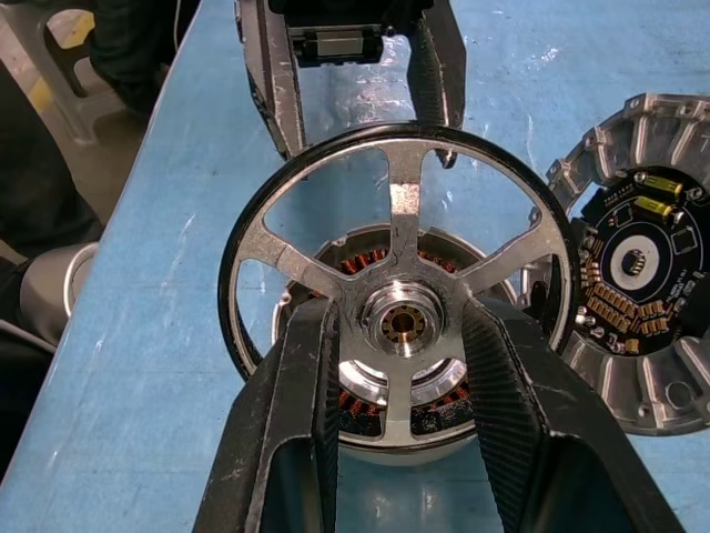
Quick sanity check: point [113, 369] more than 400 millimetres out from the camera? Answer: No
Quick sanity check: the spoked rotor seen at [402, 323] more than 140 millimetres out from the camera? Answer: No
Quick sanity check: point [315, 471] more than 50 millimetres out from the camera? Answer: Yes
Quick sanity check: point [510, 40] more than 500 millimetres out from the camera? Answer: No
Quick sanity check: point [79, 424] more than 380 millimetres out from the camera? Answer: No
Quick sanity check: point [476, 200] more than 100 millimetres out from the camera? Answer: Yes
